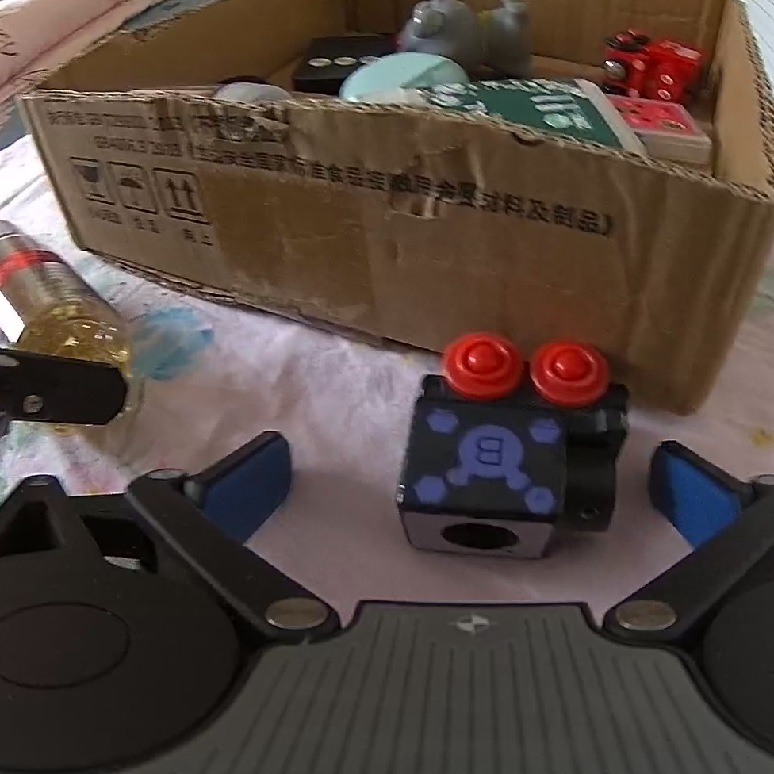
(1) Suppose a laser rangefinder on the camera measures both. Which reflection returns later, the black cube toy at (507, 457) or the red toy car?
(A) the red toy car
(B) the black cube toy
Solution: A
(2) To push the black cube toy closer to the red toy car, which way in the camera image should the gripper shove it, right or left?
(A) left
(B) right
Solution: B
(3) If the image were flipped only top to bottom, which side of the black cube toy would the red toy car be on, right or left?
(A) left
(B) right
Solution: B
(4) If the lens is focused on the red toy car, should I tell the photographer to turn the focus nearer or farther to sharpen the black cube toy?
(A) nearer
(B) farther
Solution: A
